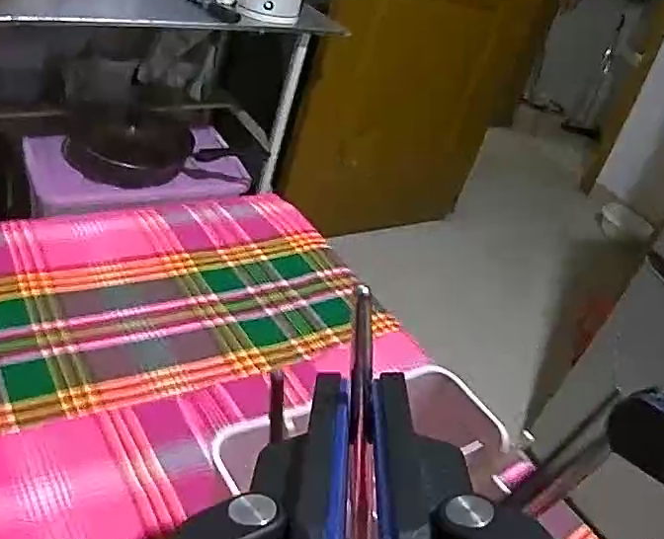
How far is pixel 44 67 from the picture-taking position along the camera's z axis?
133.0 centimetres

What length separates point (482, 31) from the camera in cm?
177.6

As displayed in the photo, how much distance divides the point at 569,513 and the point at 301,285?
1.078 ft

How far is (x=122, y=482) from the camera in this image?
1.220 ft

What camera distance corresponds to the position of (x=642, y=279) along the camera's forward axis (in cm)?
111.8

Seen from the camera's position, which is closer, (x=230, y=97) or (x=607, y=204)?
(x=230, y=97)

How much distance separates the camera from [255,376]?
1.593 ft

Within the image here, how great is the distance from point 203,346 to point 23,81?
3.847 ft

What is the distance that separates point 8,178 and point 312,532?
1632 millimetres

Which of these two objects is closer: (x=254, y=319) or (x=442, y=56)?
(x=254, y=319)

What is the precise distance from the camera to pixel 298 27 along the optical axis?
4.181ft

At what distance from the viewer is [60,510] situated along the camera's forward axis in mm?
339

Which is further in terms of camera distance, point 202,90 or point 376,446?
point 202,90

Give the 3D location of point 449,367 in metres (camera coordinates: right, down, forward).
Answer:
(0.322, 0.275, 1.650)

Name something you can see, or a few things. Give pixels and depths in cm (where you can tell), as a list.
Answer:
- white utensil bin [452, 403]: 34.0 cm
- thin chopstick [363, 334]

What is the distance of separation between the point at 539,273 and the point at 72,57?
68.60 inches

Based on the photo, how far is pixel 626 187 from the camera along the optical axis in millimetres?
2871

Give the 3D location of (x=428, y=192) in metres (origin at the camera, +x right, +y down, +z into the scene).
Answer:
(0.345, -0.277, 2.151)
